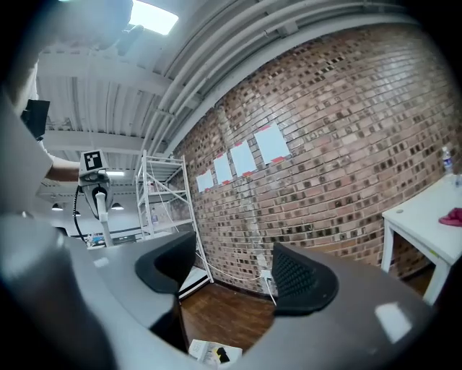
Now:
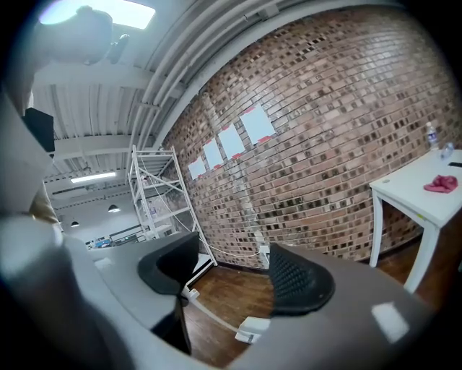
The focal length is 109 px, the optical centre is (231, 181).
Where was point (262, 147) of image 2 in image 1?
[274, 168]
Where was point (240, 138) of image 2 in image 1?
[253, 156]
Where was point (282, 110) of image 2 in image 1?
[298, 131]
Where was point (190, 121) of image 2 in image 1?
[204, 133]
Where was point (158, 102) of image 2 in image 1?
[174, 110]
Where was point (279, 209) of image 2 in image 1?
[287, 234]
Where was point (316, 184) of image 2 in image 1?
[328, 212]
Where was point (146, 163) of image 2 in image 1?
[155, 169]
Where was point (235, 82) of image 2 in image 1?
[252, 98]
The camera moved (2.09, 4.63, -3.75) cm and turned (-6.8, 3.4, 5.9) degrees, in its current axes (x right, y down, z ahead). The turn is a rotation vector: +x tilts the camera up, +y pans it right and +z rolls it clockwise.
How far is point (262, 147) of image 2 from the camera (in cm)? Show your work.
Match in image 1: (274, 168)
Lens distortion: small
Corrected for the turn = (274, 168) rotated by (6.8, -3.4, -5.9) degrees = (265, 151)
Shift in y = 151 - 147 = 4 px, too small to triangulate
Depth by eye ≈ 85.5 cm
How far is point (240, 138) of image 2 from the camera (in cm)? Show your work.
Match in image 1: (253, 156)
Lens distortion: small
Corrected for the turn = (253, 156) rotated by (6.8, -3.4, -5.9) degrees = (244, 140)
Shift in x = 244 - 240 = 4 px, too small to triangulate
Depth by eye ≈ 94.9 cm
